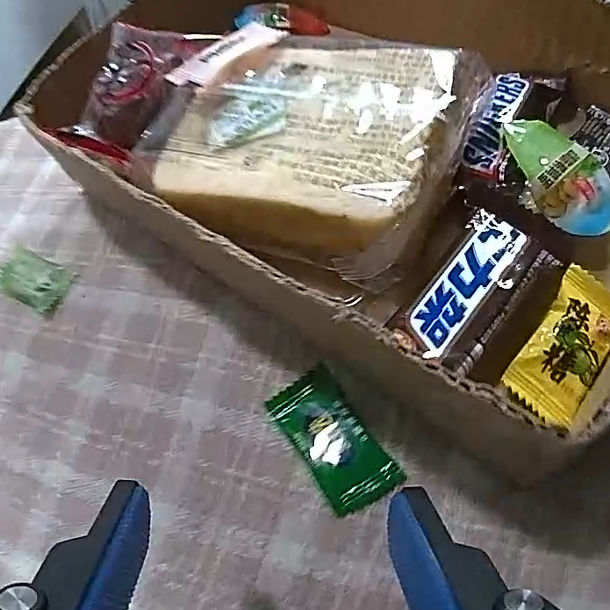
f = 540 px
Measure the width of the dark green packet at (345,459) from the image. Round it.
Close to 2 cm.
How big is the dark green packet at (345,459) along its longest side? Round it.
I make the dark green packet at (345,459) about 5 cm.
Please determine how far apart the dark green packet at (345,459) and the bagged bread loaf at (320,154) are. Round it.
~10 cm
